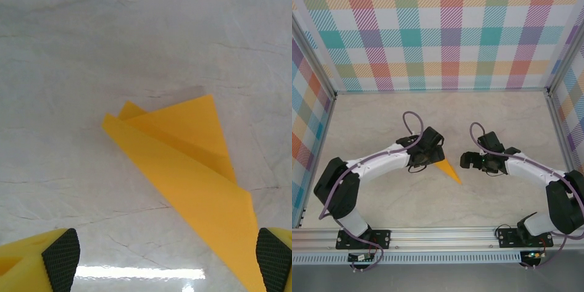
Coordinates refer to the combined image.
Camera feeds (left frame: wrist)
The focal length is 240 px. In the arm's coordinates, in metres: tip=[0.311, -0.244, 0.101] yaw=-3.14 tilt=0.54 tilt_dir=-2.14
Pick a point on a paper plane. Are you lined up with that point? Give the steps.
Paper plane: pixel (187, 167)
Where the gripper would land: (130, 198)
Error right in the picture ≈ 0.040 m
Error up in the picture ≈ 0.021 m
Picture right, in the arm's axes = (cos(yaw), sin(yaw)) = (cos(-3.14), sin(-3.14)) = (-1.000, -0.002)
Picture up, in the arm's axes = (-sin(yaw), cos(yaw)) = (0.002, -1.000)
Move = error right * picture right + error up * picture up = 0.040 * (-1.000, -0.002) + 0.021 * (0.002, -1.000) = (-0.040, -0.021) m
New position = tip + move = (0.311, -0.244) + (-0.040, -0.021) = (0.271, -0.265) m
Distance to move = sqrt((-0.040)^2 + (-0.021)^2) = 0.045 m
Lined up (within 0.02 m)? 0.045 >= 0.02, so no
